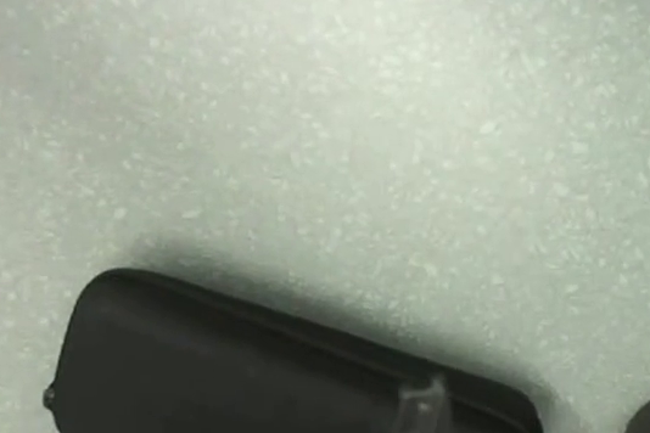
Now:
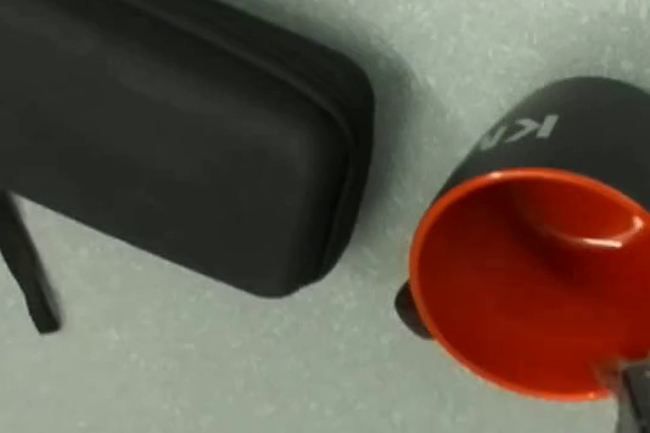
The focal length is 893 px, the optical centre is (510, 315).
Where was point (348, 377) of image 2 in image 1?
out of view
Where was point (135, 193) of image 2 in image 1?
out of view
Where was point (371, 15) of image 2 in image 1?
[530, 359]
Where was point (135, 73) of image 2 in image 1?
[392, 420]
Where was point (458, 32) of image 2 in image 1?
[594, 367]
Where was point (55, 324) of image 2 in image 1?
out of view
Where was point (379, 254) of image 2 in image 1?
out of view
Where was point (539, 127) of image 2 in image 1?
out of view
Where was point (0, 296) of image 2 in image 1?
out of view
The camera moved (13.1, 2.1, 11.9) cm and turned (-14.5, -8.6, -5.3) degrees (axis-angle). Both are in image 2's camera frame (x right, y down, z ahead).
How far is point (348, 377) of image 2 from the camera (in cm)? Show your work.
Match in image 1: out of view, so can't triangulate
Depth ≈ 44.9 cm
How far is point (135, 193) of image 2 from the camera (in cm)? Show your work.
Match in image 1: out of view, so can't triangulate
Depth ≈ 32.8 cm
